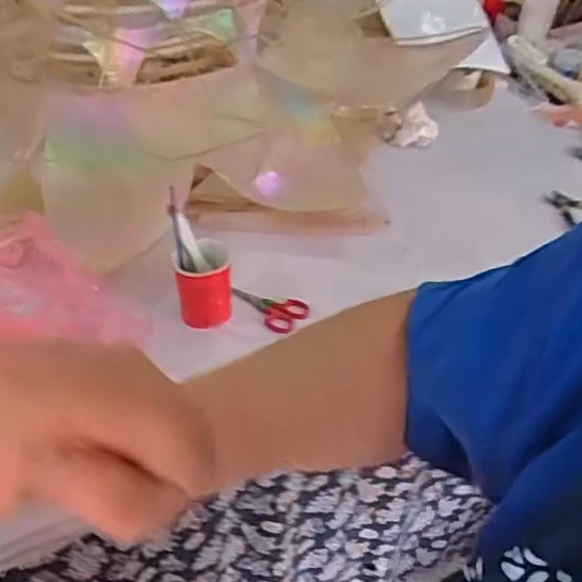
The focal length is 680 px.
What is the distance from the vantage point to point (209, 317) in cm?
86.0

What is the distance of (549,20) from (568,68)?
0.115m

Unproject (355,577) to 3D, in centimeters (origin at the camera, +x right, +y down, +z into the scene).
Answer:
(11.8, 52.7, 123.0)

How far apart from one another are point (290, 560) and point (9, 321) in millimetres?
554

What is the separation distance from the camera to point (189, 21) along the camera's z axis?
98.1cm

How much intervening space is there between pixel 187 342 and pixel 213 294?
0.074m

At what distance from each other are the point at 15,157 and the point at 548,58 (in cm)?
98.6

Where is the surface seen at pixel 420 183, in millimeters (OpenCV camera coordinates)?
(207, -173, 1170)

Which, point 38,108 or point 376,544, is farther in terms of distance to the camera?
point 376,544

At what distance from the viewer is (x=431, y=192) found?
117.5cm

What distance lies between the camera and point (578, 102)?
1.308m

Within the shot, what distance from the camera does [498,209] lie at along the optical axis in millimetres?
1191

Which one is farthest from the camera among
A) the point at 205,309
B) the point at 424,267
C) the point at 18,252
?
the point at 424,267

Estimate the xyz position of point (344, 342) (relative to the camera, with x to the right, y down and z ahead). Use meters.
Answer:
(0.028, 0.029, 0.372)

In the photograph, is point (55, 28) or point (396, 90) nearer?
point (55, 28)

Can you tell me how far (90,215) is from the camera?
0.990 meters

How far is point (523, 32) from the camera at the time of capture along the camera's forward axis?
1409 millimetres

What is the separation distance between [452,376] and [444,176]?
933 millimetres

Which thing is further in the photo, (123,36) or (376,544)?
(376,544)

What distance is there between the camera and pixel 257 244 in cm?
103.5

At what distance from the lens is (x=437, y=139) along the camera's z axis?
122.4cm

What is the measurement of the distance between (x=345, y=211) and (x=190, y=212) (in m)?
0.235

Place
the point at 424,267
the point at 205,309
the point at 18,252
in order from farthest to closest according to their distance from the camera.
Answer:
the point at 424,267 > the point at 18,252 > the point at 205,309
